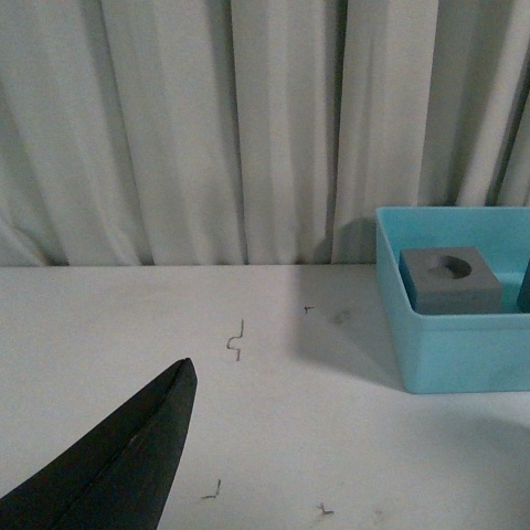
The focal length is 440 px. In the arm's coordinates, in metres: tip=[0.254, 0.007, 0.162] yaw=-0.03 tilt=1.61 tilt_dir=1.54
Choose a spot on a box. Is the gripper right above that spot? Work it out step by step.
Box: at (502, 348)
Spot straight below the gripper: below the picture
Error right in the picture ≈ 0.162 m
Error up in the picture ≈ 0.243 m
Picture right, in the arm's axes = (cos(yaw), sin(yaw)) = (cos(-0.03), sin(-0.03)) = (1.000, -0.030)
Picture up, in the arm's axes = (-sin(yaw), cos(yaw)) = (0.030, 1.000)
Move = error right × picture right + error up × picture up = 0.162 × (1.000, -0.030) + 0.243 × (0.030, 1.000) = (0.169, 0.238) m
Goal = tip + move = (0.254, 0.007) + (0.169, 0.238) = (0.423, 0.245) m
Length of the move = √(0.169² + 0.238²) = 0.292 m
Lined up (within 0.02 m)? 0.292 ≥ 0.02, so no
